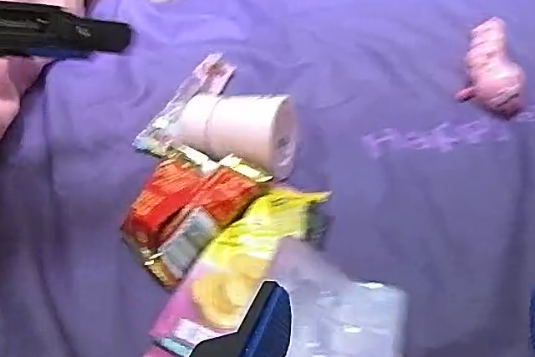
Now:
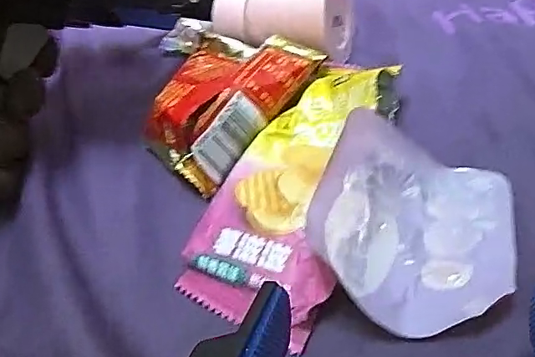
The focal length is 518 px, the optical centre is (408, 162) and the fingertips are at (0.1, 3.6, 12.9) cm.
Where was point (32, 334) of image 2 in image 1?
out of view
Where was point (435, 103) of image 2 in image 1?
[354, 223]
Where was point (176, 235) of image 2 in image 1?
[144, 316]
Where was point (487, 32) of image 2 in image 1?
[407, 159]
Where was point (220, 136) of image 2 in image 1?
[182, 242]
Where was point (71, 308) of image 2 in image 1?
out of view
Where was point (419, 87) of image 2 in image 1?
[343, 208]
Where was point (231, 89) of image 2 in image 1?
[192, 204]
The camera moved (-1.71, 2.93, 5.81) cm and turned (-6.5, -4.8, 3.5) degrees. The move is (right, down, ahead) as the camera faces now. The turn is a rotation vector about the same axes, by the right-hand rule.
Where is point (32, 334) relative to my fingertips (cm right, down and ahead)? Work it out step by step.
In image 1: out of view, so can't triangulate
Depth by eye ≈ 14.5 cm
Right of the camera ≈ -13.8 cm
Down from the camera ≈ 6.3 cm
Offset = (right, down, depth) − fingertips = (-13.8, 6.3, 14.5) − (0.1, 3.6, 12.9) = (-13.9, 2.7, 1.6) cm
Between the fingers? no
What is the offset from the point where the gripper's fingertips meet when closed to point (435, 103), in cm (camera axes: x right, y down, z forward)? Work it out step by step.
In image 1: (354, 223)
Lens distortion: small
Corrected for the turn = (354, 223) rotated by (6.5, 4.8, -3.5) degrees = (400, 166)
Disparity in y = 166 − 103 = 63 px
Pixels from centre = 166 − 162 = 4 px
Depth = (focal length × move down − pixels from centre × move ahead) ÷ disparity = (518 × 2.93 − 4 × 5.81) ÷ 63 = (1517.74 − 23.24) ÷ 63 = 1494.5 ÷ 63 = 23.7 cm
Right of the camera = (x − centre x) × depth ÷ focal length = (435 − 408) × 23.7 ÷ 518 = 1.2 cm
Down from the camera = (y − centre y) × depth ÷ focal length = (103 − 162) × 23.7 ÷ 518 = -2.7 cm
Offset = (right, down, depth) − fingertips = (1.2, -2.7, 23.7) − (0.1, 3.6, 12.9) = (1.1, -6.3, 10.8) cm
Between the fingers? no
